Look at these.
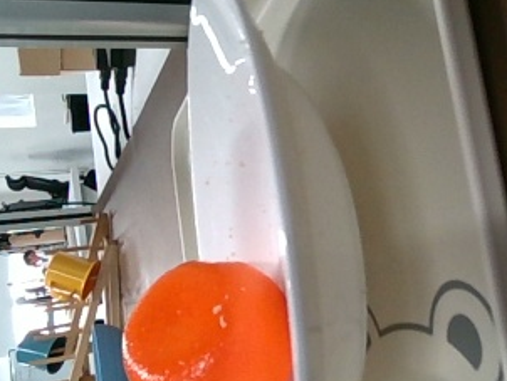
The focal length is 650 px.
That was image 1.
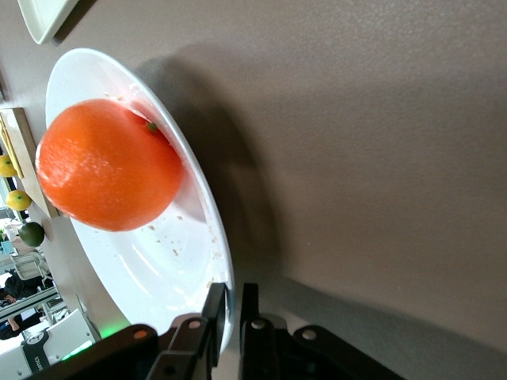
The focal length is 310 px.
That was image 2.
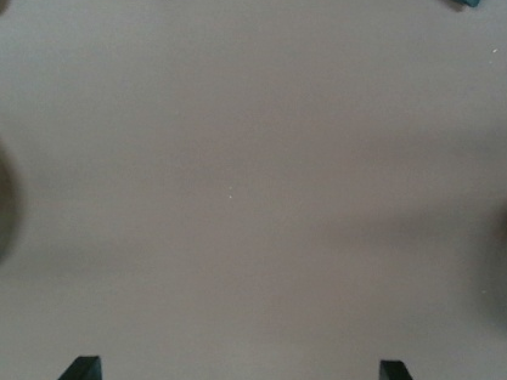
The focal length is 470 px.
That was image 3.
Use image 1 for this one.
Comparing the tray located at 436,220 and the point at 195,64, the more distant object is the point at 195,64.
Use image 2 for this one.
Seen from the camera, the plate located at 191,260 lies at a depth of 219 mm.
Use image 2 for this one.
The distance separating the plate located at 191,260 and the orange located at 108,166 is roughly 97 mm.
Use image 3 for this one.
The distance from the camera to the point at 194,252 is 544 mm.
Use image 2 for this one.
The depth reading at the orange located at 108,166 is 149 mm.
